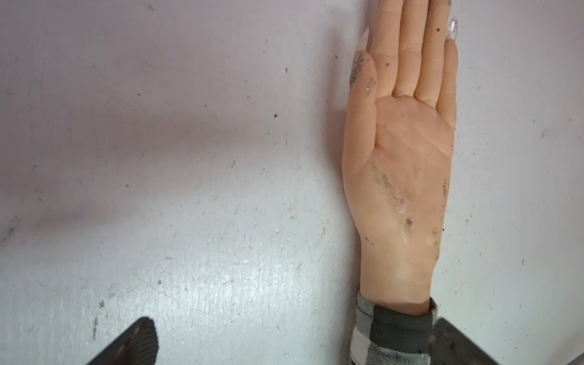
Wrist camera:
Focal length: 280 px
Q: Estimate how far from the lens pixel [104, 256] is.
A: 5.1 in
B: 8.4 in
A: A
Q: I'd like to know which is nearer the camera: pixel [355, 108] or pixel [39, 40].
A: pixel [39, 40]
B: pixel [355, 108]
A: A
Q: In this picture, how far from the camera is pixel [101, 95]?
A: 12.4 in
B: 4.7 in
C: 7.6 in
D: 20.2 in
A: B
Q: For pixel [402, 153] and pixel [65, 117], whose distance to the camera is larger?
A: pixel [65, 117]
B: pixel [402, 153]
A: B
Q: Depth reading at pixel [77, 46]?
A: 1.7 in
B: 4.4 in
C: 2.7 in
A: B
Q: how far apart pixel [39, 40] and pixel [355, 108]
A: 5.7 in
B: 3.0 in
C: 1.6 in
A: A
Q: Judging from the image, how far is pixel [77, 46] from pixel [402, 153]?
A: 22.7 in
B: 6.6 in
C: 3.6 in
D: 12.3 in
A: B
